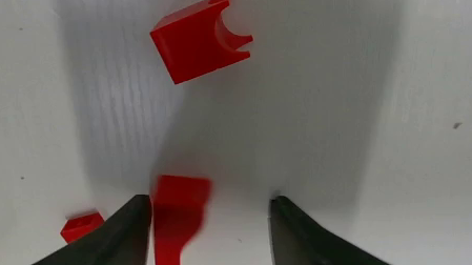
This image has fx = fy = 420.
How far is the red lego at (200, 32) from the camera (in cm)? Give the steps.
Real size ≈ 1.7 cm
Edges: (190, 7), (215, 69)
Size in pixels = sqrt((215 - 190)^2 + (69 - 7)^2) = 67 px
Depth = focal length * real size / size in pixels = 420 * 1.7 / 67 = 10.7 cm
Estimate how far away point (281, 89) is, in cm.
12.5
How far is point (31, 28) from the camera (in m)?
0.13
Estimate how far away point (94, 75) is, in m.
0.13
